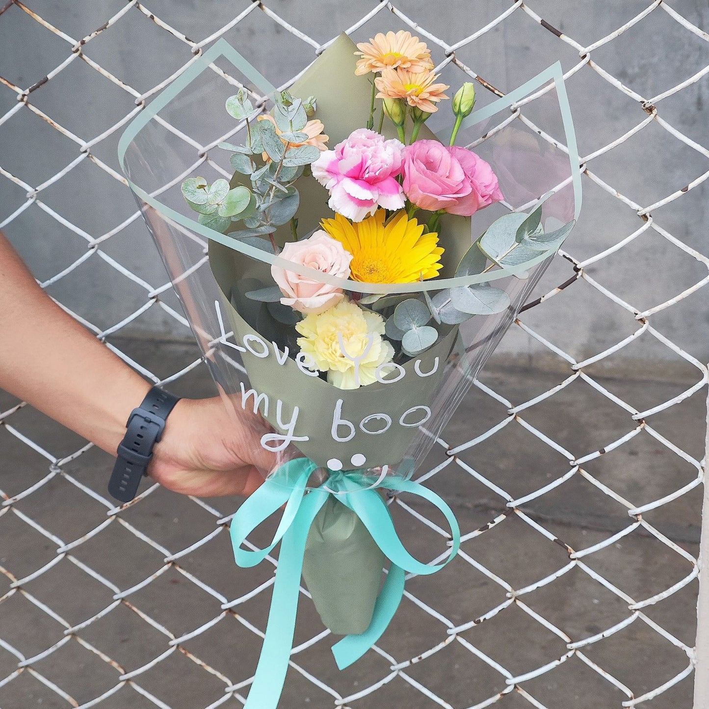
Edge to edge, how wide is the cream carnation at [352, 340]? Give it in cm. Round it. 6cm.
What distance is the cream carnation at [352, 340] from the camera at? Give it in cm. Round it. 70cm.
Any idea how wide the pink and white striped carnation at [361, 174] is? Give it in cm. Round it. 6cm.
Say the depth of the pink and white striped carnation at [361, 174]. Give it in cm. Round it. 68cm.
